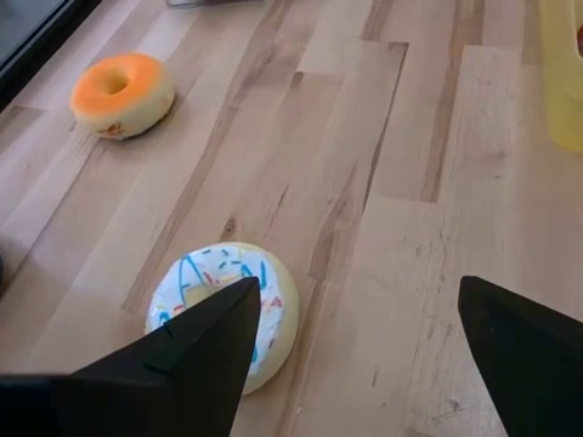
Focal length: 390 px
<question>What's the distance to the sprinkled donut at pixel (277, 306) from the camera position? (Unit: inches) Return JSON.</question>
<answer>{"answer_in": 7.7}</answer>
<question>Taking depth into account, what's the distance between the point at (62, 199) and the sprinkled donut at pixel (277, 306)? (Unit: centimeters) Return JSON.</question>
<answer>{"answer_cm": 21.1}</answer>
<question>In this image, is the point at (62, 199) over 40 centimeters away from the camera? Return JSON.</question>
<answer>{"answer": false}</answer>
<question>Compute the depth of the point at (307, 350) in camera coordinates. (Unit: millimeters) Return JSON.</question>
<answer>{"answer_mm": 211}</answer>
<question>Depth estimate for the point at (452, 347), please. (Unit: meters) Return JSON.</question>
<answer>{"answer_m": 0.193}</answer>
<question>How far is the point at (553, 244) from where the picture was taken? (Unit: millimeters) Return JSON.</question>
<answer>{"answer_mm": 208}</answer>
